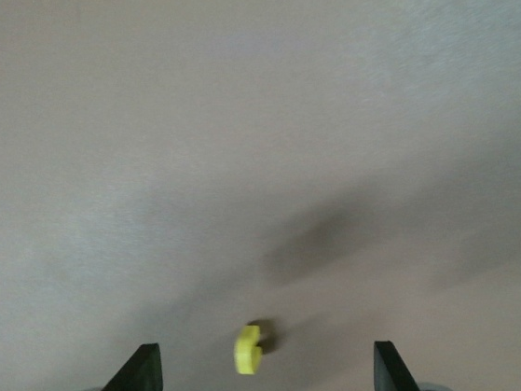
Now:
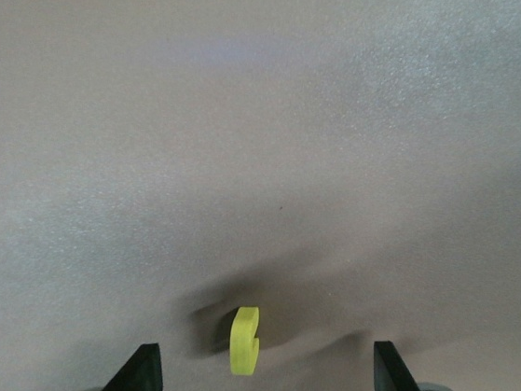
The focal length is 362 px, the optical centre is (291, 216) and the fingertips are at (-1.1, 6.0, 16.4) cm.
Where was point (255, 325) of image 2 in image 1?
[255, 339]
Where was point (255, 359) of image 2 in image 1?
[258, 362]
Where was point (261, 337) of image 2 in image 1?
[264, 344]
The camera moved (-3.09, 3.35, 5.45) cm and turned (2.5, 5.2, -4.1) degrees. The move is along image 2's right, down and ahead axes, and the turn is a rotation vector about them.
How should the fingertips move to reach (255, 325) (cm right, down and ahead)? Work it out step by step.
Match in image 1: (255, 339)
Lens distortion: small
Corrected for the turn = (255, 339) rotated by (-2.5, -5.2, 4.1) degrees = (211, 355)
Parallax in x = 211 - 255 = -44 px
Pixels from centre = 211 - 291 = -80 px
Depth = (focal length * move right - pixels from centre * move ahead) / parallax = (362 * (-3.09) - (-80) * 5.45) / (-44) = (-1118.58 - (-436)) / (-44) = -682.58 / (-44) = 15.5 cm
Right of the camera = (x - centre x) * depth / focal length = (255 - 291) * 15.5 / 362 = -1.5 cm
Down from the camera = (y - centre y) * depth / focal length = (325 - 216) * 15.5 / 362 = 4.7 cm
From the fingertips = (right, down, depth) - fingertips = (-1.5, 4.7, 15.5) - (-1.1, 6.0, 16.4) = (-0.4, -1.3, -0.9) cm
Between the fingers? maybe
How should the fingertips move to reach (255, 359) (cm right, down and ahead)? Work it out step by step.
Match in image 1: (258, 362)
Lens distortion: small
Corrected for the turn = (258, 362) rotated by (-2.5, -5.2, 4.1) degrees = (212, 379)
Parallax in x = 212 - 255 = -43 px
Pixels from centre = 212 - 291 = -79 px
Depth = (focal length * move right - pixels from centre * move ahead) / parallax = (362 * (-3.09) - (-79) * 5.45) / (-43) = (-1118.58 - (-430.55)) / (-43) = -688.03 / (-43) = 16.0 cm
Right of the camera = (x - centre x) * depth / focal length = (255 - 291) * 16.0 / 362 = -1.6 cm
Down from the camera = (y - centre y) * depth / focal length = (359 - 216) * 16.0 / 362 = 6.3 cm
From the fingertips = (right, down, depth) - fingertips = (-1.6, 6.3, 16.0) - (-1.1, 6.0, 16.4) = (-0.5, 0.3, -0.4) cm
Between the fingers? yes
